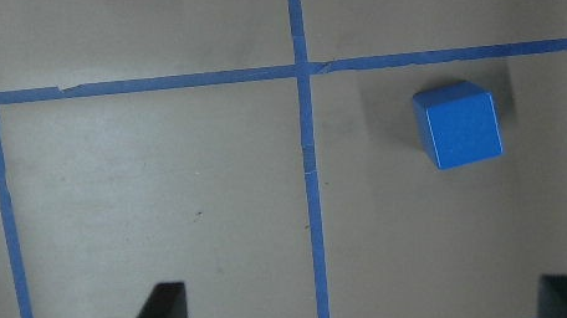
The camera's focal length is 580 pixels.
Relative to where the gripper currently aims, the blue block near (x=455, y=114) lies 0.09 m right and 0.01 m up.
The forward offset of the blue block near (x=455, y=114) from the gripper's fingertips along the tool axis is 0.26 m.
